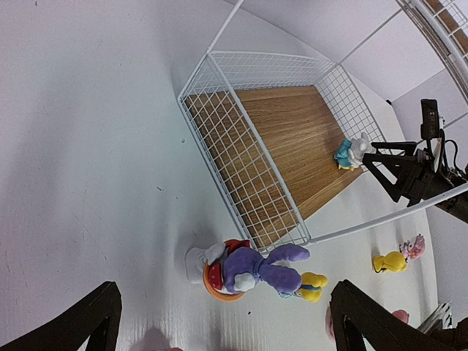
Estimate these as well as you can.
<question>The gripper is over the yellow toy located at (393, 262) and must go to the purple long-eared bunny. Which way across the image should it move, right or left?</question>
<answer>left</answer>
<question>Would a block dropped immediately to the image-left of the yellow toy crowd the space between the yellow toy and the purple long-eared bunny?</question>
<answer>yes</answer>
